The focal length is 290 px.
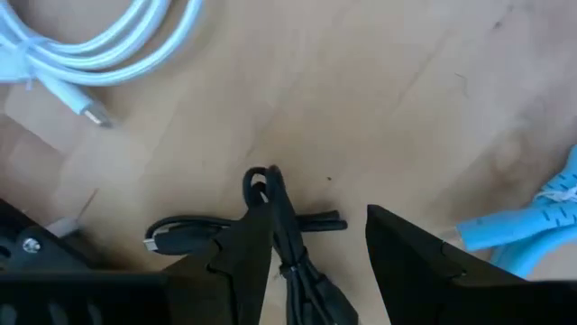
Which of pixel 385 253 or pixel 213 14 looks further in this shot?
pixel 213 14

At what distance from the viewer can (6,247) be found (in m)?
0.182

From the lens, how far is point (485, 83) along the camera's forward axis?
0.138 m

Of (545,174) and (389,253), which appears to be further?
(545,174)

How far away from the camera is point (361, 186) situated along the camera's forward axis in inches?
6.30

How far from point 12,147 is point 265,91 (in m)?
0.172

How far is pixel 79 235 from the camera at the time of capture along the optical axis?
7.74 inches

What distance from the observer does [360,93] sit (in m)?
0.148

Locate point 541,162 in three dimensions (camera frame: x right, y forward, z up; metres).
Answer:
(0.124, 0.143, 0.002)

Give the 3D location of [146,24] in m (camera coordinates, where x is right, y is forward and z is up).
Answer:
(-0.070, 0.139, 0.068)

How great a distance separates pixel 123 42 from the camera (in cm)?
14.6

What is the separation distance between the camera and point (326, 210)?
16.7 cm

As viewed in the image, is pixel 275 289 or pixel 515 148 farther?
pixel 275 289

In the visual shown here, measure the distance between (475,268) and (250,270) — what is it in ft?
0.165

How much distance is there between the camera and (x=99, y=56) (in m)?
0.149

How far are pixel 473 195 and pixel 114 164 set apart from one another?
0.682 feet

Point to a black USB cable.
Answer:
(293, 253)

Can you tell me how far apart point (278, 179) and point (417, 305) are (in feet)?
0.291
